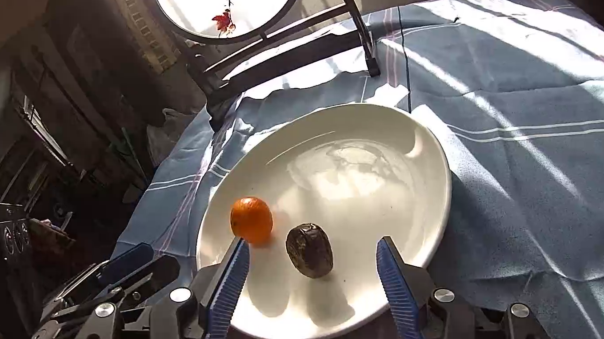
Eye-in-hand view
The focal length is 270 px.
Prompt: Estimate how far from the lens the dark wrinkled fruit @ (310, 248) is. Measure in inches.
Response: 7.7 inches.

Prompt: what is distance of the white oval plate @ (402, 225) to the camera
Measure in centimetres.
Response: It's 20.9 centimetres away.

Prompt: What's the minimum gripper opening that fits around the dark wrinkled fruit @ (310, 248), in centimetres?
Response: Approximately 3.4 centimetres.

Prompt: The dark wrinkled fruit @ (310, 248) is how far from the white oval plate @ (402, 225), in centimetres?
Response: The distance is about 7.6 centimetres.

